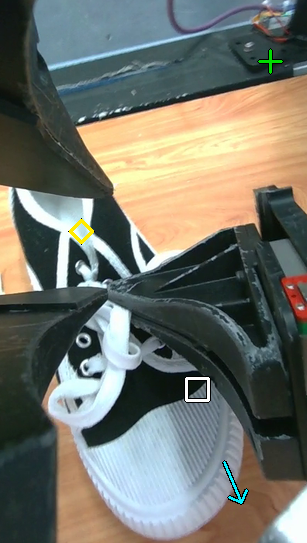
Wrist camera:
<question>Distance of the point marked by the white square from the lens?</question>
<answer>0.172 meters</answer>
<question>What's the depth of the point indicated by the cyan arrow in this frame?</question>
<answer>0.182 meters</answer>
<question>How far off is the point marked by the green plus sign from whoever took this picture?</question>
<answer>0.379 meters</answer>
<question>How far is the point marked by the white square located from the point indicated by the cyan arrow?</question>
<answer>0.067 meters</answer>
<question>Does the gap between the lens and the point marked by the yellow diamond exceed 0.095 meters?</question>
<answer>Yes</answer>
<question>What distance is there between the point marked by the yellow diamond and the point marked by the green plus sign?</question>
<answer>0.340 meters</answer>
